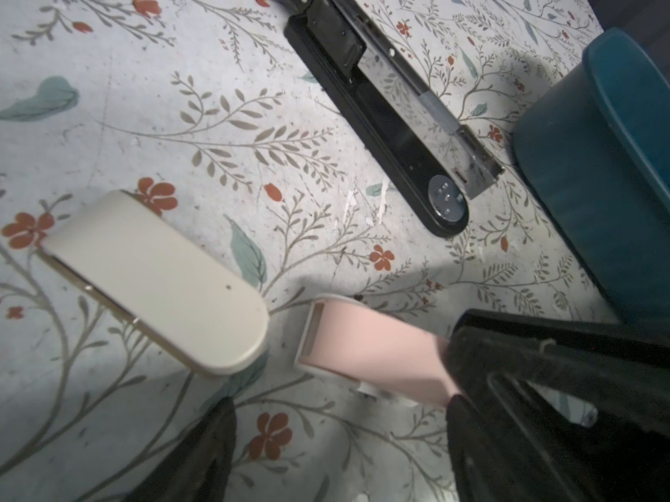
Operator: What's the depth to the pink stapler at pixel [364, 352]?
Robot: 94 mm.
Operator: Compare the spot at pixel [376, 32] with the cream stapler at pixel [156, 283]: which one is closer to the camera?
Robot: The cream stapler at pixel [156, 283].
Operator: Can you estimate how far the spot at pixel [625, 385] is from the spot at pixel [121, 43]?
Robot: 211 mm.
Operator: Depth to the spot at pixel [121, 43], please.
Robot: 126 mm.
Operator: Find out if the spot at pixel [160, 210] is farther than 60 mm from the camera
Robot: Yes.
